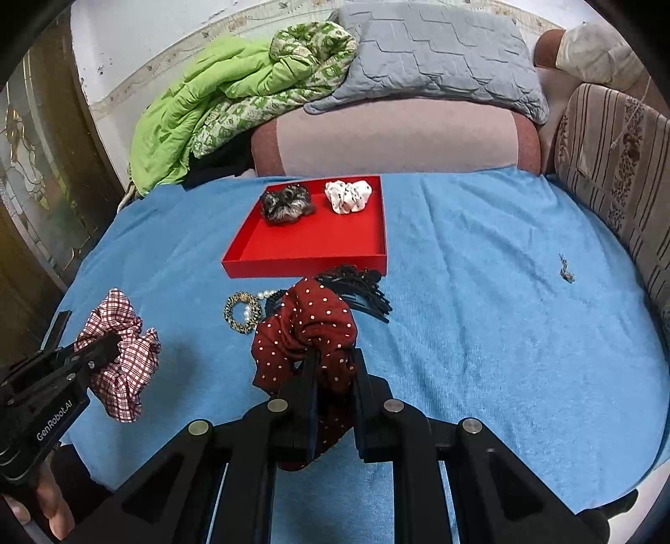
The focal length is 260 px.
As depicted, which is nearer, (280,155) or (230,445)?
(230,445)

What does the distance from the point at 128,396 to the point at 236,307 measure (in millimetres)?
212

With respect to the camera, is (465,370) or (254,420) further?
(465,370)

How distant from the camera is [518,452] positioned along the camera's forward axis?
15.2 cm

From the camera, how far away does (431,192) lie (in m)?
0.456

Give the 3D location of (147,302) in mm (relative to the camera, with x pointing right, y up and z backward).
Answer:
(-316, -23, -363)

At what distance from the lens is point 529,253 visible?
1.015 ft

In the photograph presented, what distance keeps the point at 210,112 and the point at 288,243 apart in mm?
561

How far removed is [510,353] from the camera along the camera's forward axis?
22.5 centimetres

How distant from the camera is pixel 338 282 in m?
0.292

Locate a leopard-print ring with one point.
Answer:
[240,312]

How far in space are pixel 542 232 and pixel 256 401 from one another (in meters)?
0.510

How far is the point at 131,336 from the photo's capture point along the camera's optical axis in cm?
14.6

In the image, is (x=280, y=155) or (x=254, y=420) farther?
(x=280, y=155)

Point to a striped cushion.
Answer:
(615, 159)

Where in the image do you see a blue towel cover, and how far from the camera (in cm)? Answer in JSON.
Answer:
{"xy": [481, 293], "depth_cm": 28.7}

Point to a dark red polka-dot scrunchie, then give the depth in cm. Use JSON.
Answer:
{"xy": [310, 327], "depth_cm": 12.1}

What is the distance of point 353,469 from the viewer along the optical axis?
18.1 cm

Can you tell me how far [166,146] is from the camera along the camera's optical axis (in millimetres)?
570

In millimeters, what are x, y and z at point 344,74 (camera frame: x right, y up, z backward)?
(33, 517, -460)

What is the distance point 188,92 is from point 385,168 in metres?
0.605
